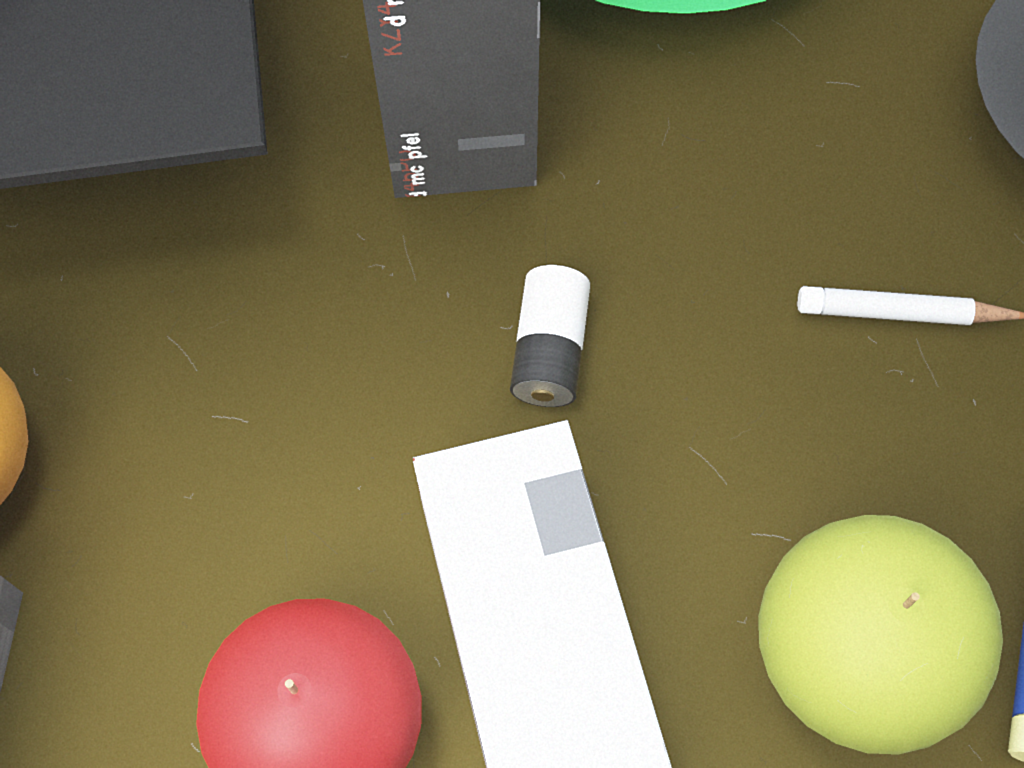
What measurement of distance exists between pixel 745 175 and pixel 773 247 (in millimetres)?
37

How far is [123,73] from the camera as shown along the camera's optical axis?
0.488 meters

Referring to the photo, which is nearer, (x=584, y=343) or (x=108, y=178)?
(x=584, y=343)

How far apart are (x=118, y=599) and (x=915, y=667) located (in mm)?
283

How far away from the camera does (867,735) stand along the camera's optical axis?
41.7 centimetres

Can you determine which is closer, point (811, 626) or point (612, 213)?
point (811, 626)

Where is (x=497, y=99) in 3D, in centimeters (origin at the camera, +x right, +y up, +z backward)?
(-0.6, 10.9, -50.1)

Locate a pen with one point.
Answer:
(900,306)

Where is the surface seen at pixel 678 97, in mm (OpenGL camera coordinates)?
(74, 127, -578)

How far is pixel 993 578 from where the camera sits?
0.488m

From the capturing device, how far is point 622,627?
42.9cm

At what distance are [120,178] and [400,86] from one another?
149 millimetres

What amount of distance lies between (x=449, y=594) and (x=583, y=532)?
0.163ft

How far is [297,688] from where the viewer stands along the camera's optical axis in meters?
0.403

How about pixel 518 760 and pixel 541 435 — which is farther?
pixel 541 435

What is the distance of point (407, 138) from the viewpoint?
0.519 meters

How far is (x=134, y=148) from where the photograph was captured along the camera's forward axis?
0.474 m

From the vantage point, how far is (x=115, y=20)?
1.635ft
